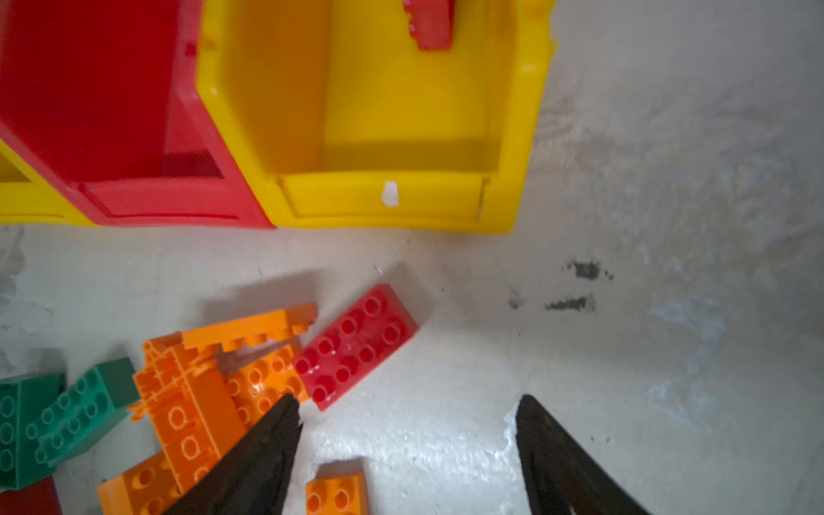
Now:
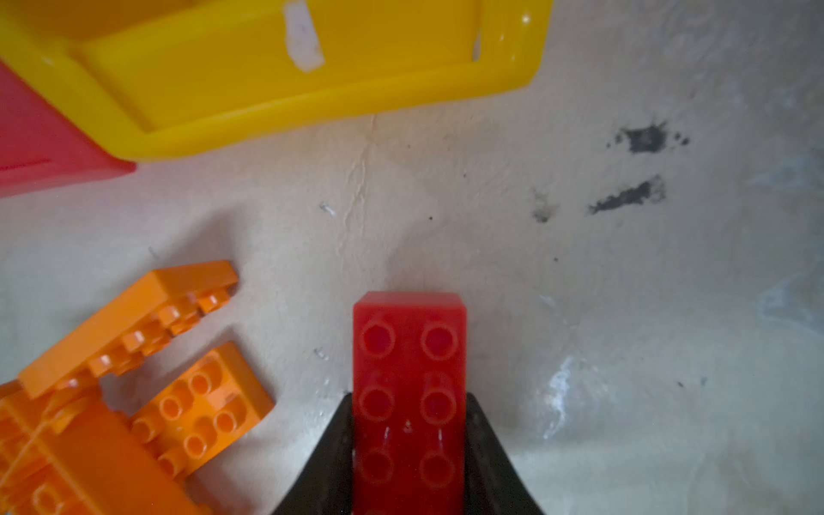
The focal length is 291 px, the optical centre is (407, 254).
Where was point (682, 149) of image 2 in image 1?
[608, 282]
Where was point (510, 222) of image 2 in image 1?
[493, 304]
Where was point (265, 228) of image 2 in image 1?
[336, 273]
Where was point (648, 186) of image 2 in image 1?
[584, 300]
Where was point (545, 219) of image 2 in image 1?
[516, 307]
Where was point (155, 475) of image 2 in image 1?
[235, 419]
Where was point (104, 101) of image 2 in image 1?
[282, 202]
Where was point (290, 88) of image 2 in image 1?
[377, 213]
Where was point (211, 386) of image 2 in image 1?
[284, 368]
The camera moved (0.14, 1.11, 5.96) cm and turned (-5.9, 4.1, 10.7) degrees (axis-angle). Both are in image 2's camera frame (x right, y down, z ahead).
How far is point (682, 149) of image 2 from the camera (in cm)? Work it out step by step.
Same point in image 1: (608, 282)
Lens distortion: small
Corrected for the turn = (608, 282) rotated by (5.9, -4.1, -10.7) degrees = (578, 217)
Parallax in x = 578 − 682 = -104 px
Pixels from centre = 578 − 407 = 171 px
Depth = (focal length × move right − pixels from centre × move ahead) / parallax = (291 × 0.14 − 171 × 5.96) / (-104) = (40.74 − 1019.16) / (-104) = -978.42 / (-104) = 9.4 cm
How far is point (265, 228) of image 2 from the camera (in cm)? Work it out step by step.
Same point in image 1: (336, 273)
Lens distortion: small
Corrected for the turn = (336, 273) rotated by (5.9, -4.1, -10.7) degrees = (316, 258)
Parallax in x = 316 − 265 = 51 px
Pixels from centre = 316 − 407 = -91 px
Depth = (focal length × move right − pixels from centre × move ahead) / parallax = (291 × 0.14 − (-91) × 5.96) / 51 = (40.74 − (-542.36)) / 51 = 583.1 / 51 = 11.4 cm
